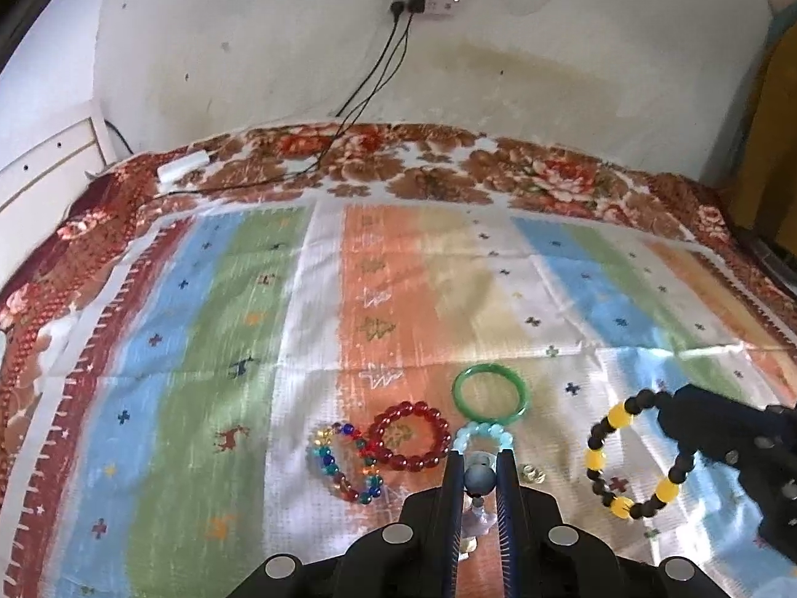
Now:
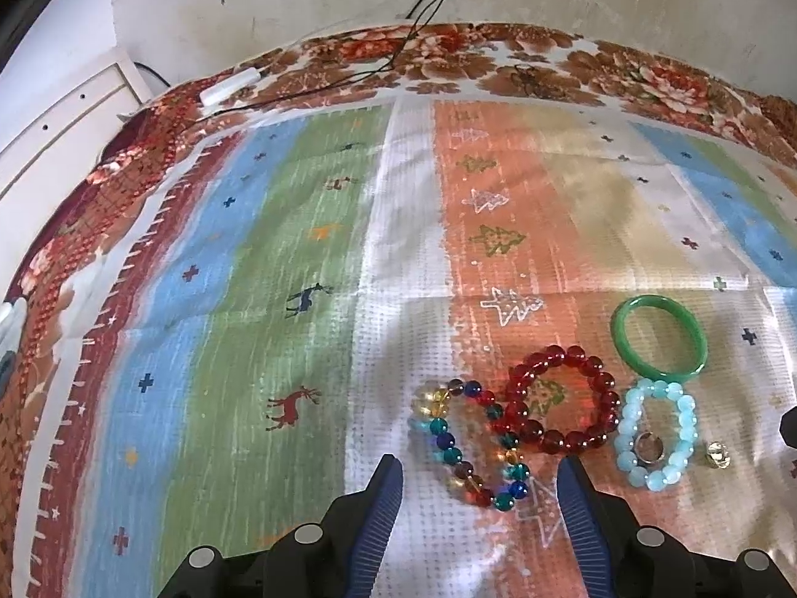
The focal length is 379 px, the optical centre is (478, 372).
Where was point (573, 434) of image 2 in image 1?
[413, 457]
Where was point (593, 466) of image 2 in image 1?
[430, 478]
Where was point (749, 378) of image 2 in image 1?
[568, 419]
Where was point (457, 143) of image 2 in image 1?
[358, 247]
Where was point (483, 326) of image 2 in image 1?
[359, 389]
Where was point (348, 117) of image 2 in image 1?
[277, 216]
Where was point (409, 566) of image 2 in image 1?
[303, 536]
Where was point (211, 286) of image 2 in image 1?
[171, 351]
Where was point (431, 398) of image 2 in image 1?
[321, 434]
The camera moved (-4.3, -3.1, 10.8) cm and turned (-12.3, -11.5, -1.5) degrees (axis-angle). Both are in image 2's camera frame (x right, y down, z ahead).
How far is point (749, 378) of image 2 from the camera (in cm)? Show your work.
Match in image 1: (568, 419)
Lens distortion: too large to triangulate
Depth: about 22.9 cm
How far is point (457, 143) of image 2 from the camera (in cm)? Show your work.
Match in image 1: (358, 247)
Lens distortion: too large to triangulate
Depth: about 37.2 cm
